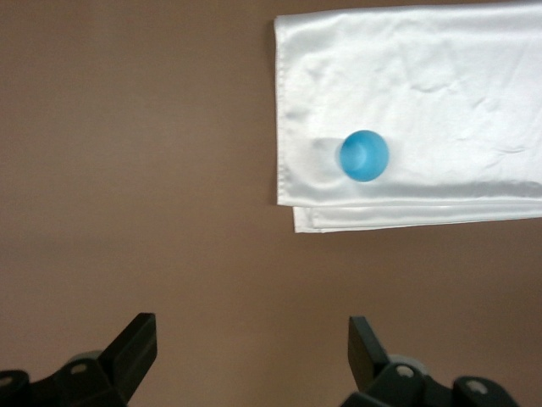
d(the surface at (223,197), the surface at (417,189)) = 33.5 centimetres
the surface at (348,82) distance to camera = 54.2 centimetres
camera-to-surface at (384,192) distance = 56.4 centimetres
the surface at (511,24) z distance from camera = 52.9 centimetres
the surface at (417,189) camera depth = 56.4 centimetres
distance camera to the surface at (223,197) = 57.1 centimetres
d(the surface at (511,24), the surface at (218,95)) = 49.2 centimetres
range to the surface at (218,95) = 54.6 centimetres
